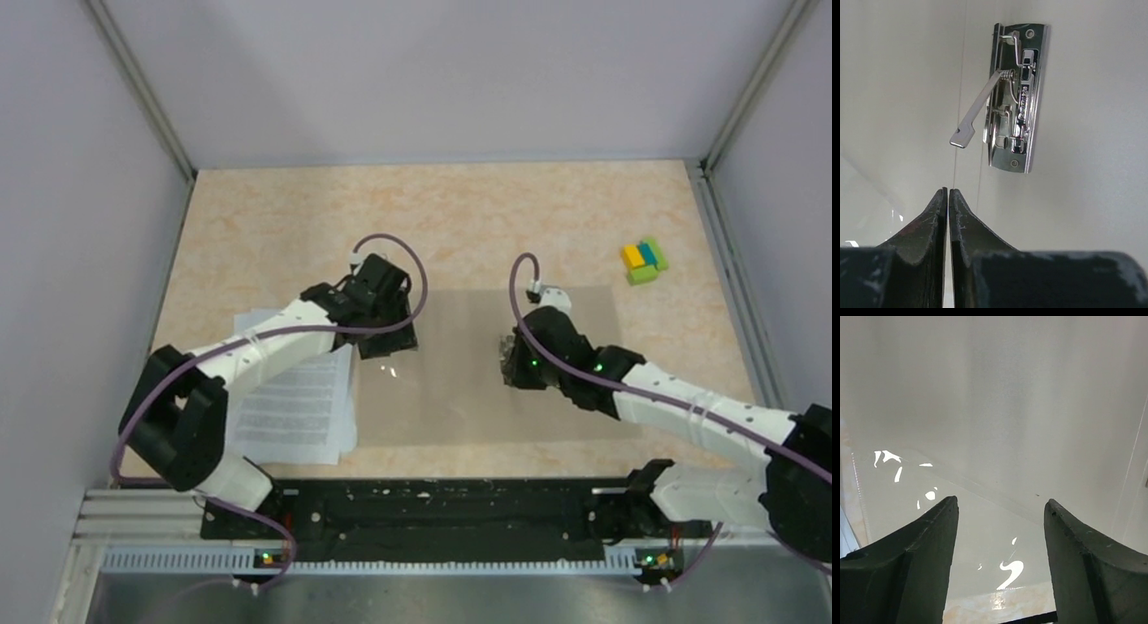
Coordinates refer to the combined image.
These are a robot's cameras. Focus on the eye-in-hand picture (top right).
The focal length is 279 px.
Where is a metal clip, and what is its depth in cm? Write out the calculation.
Position in the image: (1013, 96)
Endpoints: (988, 164), (1008, 25)
Apparent span = sqrt((1008 - 988)^2 + (164 - 25)^2) = 140 px
True span ≈ 9.6 cm
Depth = focal length * true span / apparent span = 279 * 9.6 / 140 = 19.1 cm
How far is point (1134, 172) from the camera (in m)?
0.175
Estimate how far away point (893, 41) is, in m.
0.215
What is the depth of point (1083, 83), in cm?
17.6
